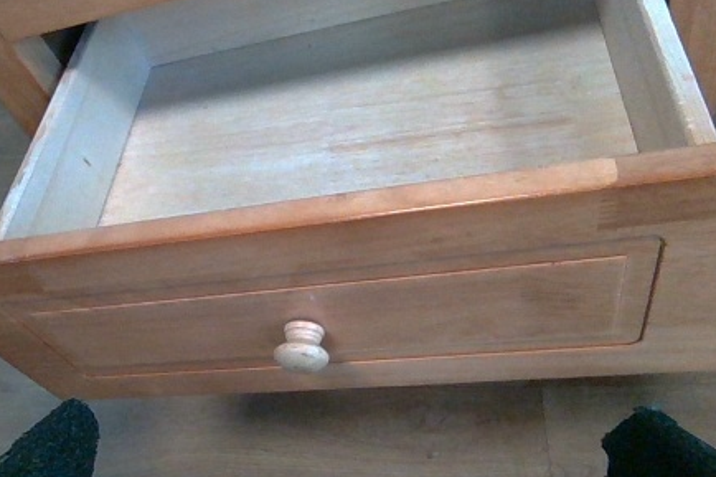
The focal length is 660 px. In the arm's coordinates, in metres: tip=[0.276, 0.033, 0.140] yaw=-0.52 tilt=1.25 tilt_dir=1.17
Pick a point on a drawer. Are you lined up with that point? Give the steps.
Drawer: at (439, 151)
Where the gripper would land, going straight down: below the picture
Error right in the picture ≈ 0.026 m
Error up in the picture ≈ 0.261 m
Picture right, in the arm's axes = (cos(yaw), sin(yaw)) = (cos(-0.52), sin(-0.52)) = (0.868, -0.497)
Picture up, in the arm's axes = (-sin(yaw), cos(yaw)) = (0.497, 0.868)
Move = error right × picture right + error up × picture up = 0.026 × (0.868, -0.497) + 0.261 × (0.497, 0.868) = (0.152, 0.214) m
Target = tip + move = (0.276, 0.033) + (0.152, 0.214) = (0.428, 0.247) m
Distance to move = √(0.152² + 0.214²) = 0.262 m
Lined up (within 0.02 m)? 0.262 ≥ 0.02, so no
